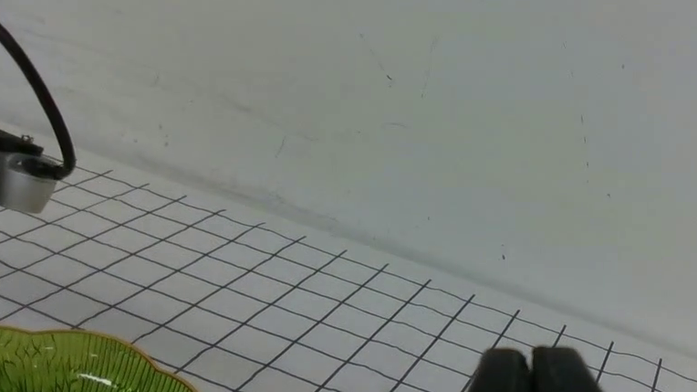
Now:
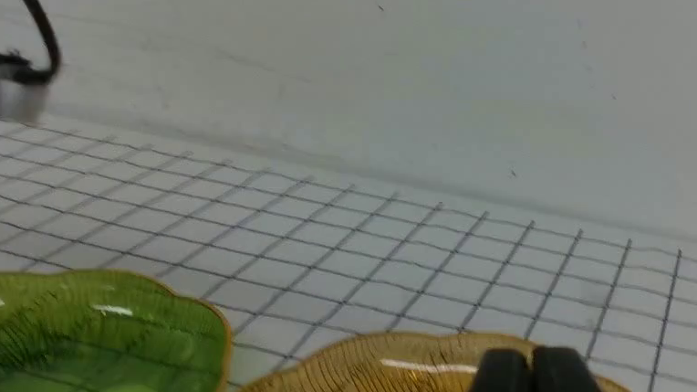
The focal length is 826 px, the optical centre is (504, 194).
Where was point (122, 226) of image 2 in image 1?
[111, 274]
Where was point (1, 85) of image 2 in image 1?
[12, 175]
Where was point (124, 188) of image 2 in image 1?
[116, 231]
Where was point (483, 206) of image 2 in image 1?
[471, 287]
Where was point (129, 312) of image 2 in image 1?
[109, 381]
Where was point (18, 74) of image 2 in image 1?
[30, 165]
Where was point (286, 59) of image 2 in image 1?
[295, 119]
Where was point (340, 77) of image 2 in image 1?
[346, 143]
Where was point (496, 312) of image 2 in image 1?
out of view
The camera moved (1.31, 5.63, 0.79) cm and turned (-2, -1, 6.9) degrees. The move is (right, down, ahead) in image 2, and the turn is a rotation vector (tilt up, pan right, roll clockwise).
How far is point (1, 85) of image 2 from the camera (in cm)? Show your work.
Same point in image 1: (12, 175)
Lens distortion: small
Corrected for the turn = (12, 175) rotated by (2, 1, -6.9) degrees = (31, 204)
Parallax in y = 204 - 85 = 119 px
Pixels from centre = 204 - 194 = 10 px
Depth = (focal length · move down - pixels from centre · move ahead) / parallax = (826 · 5.63 - 10 · 0.79) / 119 = (4650.38 - 7.9) / 119 = 4642.48 / 119 = 39.0 cm
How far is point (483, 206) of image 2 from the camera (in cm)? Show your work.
Same point in image 1: (471, 287)
Lens distortion: small
Corrected for the turn = (471, 287) rotated by (2, 1, -6.9) degrees = (495, 260)
Parallax in y = 260 - 206 = 54 px
Pixels from centre = 260 - 194 = 66 px
Depth = (focal length · move down - pixels from centre · move ahead) / parallax = (826 · 5.63 - 66 · 0.79) / 54 = (4650.38 - 52.14) / 54 = 4598.24 / 54 = 85.2 cm
